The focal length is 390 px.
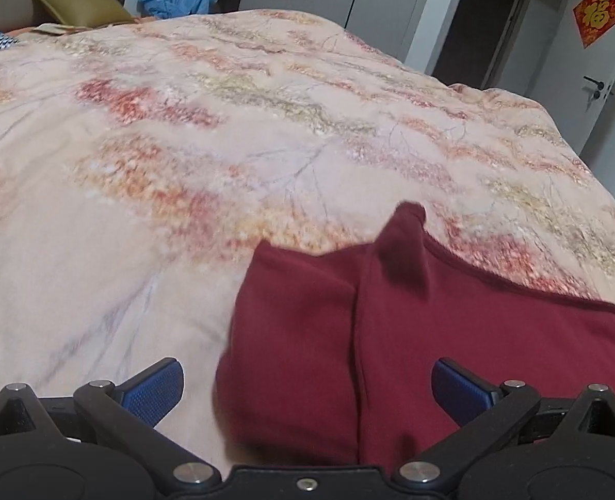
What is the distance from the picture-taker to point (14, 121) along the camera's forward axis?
1.157 feet

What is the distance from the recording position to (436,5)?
2.254 metres

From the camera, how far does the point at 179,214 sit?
0.984 ft

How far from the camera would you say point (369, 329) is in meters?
0.247

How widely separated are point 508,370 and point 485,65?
4.511m

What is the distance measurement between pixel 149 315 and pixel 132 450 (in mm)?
165

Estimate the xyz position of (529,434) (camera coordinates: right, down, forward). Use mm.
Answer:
(59, 48, 82)

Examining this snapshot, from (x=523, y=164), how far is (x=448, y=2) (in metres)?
2.257

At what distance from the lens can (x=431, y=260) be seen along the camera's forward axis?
0.318m

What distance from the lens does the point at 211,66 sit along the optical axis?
2.263ft

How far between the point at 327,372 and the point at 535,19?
4368 millimetres

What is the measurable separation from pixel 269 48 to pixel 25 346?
1.066 m

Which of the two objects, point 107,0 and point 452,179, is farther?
point 107,0

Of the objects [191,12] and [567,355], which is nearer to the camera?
[567,355]

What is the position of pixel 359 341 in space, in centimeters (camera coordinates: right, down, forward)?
(3.2, 5.6, 23.3)

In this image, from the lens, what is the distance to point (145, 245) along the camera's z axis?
0.850 feet

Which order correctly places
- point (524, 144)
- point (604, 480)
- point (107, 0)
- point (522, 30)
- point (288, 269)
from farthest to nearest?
point (522, 30)
point (107, 0)
point (524, 144)
point (288, 269)
point (604, 480)

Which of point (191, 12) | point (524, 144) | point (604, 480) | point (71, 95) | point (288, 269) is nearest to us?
point (604, 480)

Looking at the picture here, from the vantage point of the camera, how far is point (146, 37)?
0.820 metres

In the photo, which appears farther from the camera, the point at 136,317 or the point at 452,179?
the point at 452,179

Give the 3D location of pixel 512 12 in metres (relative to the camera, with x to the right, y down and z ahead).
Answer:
(2.254, -2.656, 3.230)

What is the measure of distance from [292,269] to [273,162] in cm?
20.4

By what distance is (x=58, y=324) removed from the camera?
0.187 m
